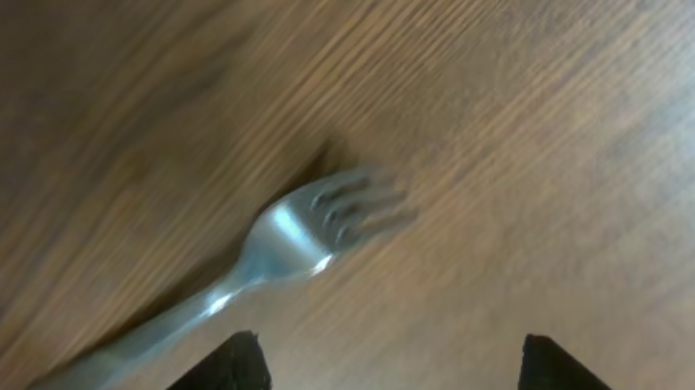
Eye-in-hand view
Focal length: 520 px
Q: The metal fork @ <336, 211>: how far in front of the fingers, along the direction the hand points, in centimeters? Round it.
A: The metal fork @ <336, 211>: 7 cm.
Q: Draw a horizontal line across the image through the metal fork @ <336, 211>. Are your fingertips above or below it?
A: The fingertips appear below the metal fork @ <336, 211> in the image.
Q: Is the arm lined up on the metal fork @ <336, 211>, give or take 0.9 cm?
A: No
